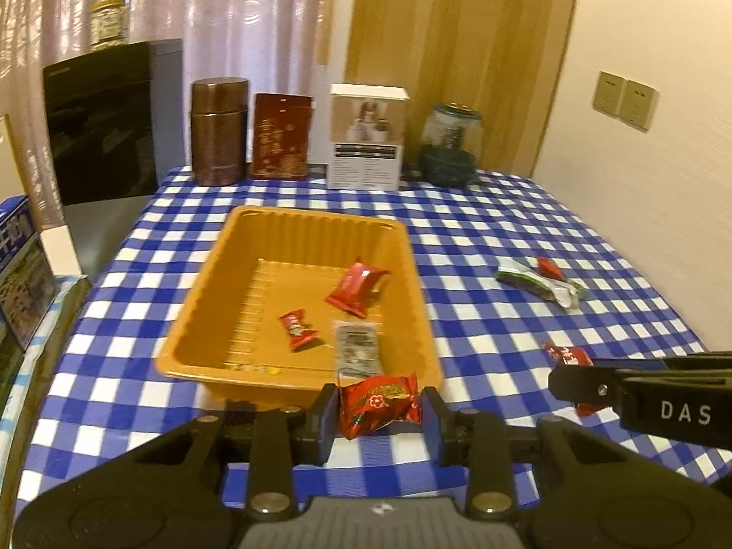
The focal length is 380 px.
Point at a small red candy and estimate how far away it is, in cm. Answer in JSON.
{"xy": [297, 330], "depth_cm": 36.1}
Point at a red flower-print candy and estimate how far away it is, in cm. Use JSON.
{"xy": [379, 403], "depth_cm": 14.8}
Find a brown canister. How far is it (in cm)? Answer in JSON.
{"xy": [219, 131], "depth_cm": 57.6}
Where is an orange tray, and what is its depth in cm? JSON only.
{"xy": [301, 382], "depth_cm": 25.5}
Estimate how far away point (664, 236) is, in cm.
53.1
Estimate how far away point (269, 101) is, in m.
0.576
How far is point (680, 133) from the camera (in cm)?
45.4
